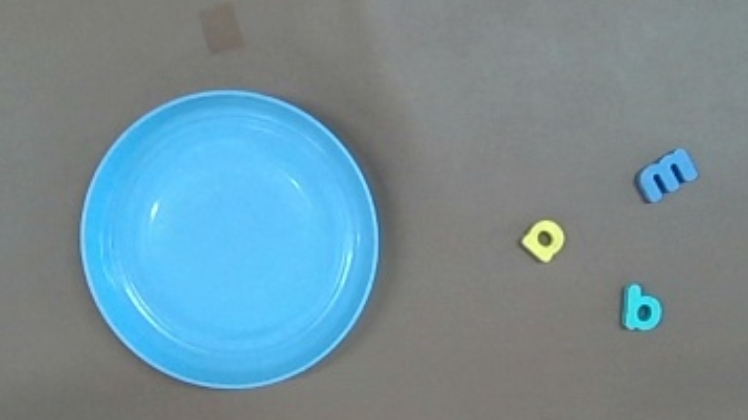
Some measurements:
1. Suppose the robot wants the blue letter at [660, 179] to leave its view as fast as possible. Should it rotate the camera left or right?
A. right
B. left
B.
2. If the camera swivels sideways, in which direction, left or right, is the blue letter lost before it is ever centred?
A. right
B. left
B.
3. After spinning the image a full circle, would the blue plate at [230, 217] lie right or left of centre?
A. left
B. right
A.
